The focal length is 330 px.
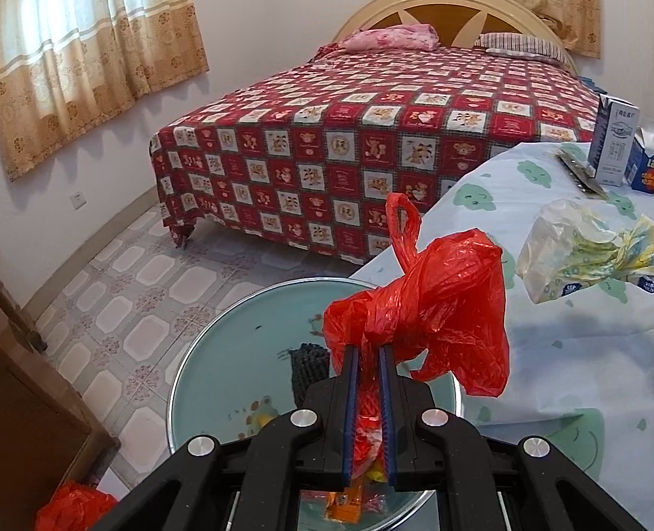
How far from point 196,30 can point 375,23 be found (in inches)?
54.35

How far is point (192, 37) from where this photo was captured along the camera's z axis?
1.77 meters

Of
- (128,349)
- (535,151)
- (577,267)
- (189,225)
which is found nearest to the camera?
(577,267)

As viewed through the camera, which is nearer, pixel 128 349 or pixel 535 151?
pixel 535 151

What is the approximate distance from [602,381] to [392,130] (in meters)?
0.64

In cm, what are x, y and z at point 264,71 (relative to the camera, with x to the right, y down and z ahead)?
(-60.1, -170.7, 252.5)

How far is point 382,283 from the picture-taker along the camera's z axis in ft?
1.21

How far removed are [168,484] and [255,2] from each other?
3.15 metres

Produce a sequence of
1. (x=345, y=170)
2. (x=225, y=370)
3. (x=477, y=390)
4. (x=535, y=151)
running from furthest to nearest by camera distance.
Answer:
(x=345, y=170)
(x=535, y=151)
(x=225, y=370)
(x=477, y=390)

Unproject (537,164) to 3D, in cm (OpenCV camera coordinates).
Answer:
(29.1, -14.6, 38.0)

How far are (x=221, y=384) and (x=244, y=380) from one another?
0.03m

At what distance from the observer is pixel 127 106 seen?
1.55m

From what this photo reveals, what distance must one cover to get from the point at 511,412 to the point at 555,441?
0.04 meters

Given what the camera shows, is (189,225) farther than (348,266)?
Yes

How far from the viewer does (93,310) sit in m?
1.29

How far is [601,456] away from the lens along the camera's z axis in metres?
0.12

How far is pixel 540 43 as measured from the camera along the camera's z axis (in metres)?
1.41

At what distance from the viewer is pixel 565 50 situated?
1.53 meters

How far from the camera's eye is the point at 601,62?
142.7 centimetres

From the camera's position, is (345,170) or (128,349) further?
(128,349)

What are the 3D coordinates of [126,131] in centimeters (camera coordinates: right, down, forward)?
(-129.5, -83.7, 168.2)

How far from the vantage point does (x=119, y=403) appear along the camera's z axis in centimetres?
89.8

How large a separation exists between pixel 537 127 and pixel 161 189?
134.0 centimetres
